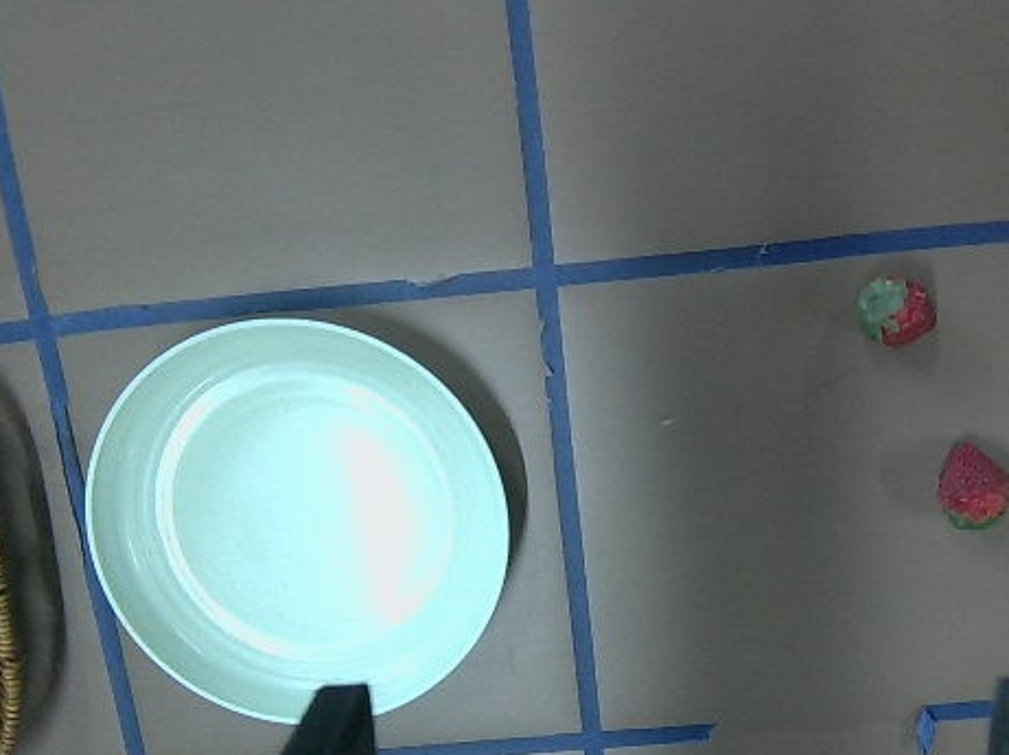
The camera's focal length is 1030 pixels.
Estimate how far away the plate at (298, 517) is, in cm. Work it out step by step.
Physical span ≈ 19.8 cm
Edge pixels: (86, 521), (508, 521)
Span in pixels = 508 - 86 = 422 px
Depth = focal length · physical span / span in pixels = 1030 · 19.8 / 422 = 48.3 cm
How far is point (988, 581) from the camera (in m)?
0.501
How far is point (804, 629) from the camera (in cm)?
50.8
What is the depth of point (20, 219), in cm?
46.8
